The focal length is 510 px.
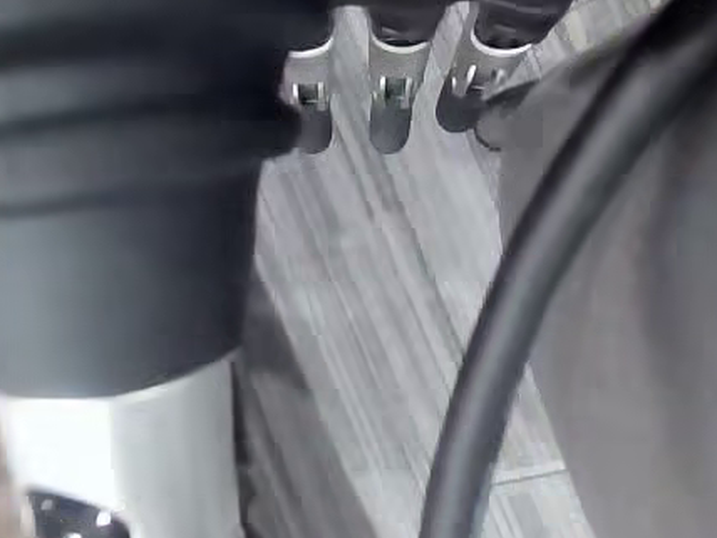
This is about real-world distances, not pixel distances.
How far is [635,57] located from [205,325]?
48 mm

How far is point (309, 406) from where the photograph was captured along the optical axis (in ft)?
2.295

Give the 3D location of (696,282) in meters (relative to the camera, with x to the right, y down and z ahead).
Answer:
(0.050, 0.002, 0.080)

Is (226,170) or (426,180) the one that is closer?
(226,170)

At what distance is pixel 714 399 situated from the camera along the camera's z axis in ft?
0.263

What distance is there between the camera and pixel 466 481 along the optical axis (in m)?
0.062

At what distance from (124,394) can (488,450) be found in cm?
4.2

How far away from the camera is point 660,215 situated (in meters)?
0.081

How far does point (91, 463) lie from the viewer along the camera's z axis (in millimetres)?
49

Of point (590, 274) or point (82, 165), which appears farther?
point (590, 274)

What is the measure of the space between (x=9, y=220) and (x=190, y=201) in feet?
0.054

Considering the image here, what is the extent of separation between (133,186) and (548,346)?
112mm

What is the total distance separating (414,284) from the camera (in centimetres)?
63.4

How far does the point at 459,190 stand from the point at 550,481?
1.151 feet

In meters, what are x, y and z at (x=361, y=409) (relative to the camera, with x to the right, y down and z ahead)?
(0.002, 0.188, 0.672)

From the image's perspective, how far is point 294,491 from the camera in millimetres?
717

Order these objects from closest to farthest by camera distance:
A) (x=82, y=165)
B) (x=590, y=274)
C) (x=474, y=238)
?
(x=82, y=165) → (x=590, y=274) → (x=474, y=238)

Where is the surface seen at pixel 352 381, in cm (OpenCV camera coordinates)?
(-0.9, 15.0, 67.3)

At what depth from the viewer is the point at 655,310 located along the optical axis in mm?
70

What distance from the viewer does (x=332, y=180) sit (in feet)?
2.178

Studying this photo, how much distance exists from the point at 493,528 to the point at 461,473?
650mm

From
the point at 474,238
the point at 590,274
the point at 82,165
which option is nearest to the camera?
the point at 82,165

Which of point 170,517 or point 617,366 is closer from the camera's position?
point 170,517
